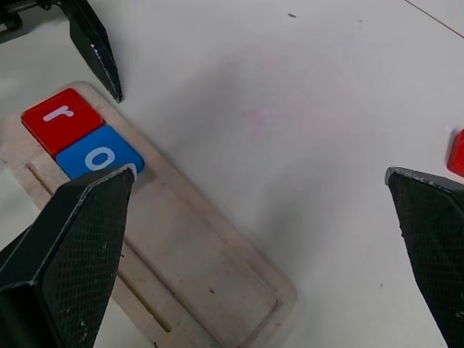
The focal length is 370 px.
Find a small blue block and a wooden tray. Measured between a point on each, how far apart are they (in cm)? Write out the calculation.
Small blue block: pixel (102, 149), depth ~ 18.8 cm
Wooden tray: pixel (195, 287), depth ~ 17.2 cm
Difference in the image plane ~ 8.2 cm
Depth difference = 18.8 - 17.2 = 1.6 cm
Total distance = sqrt(difference in the image plane**2 + depth difference**2) = sqrt(8.2**2 + 1.6**2) = 8.4 cm
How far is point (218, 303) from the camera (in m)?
0.170
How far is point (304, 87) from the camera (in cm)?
25.4
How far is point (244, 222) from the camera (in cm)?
19.4
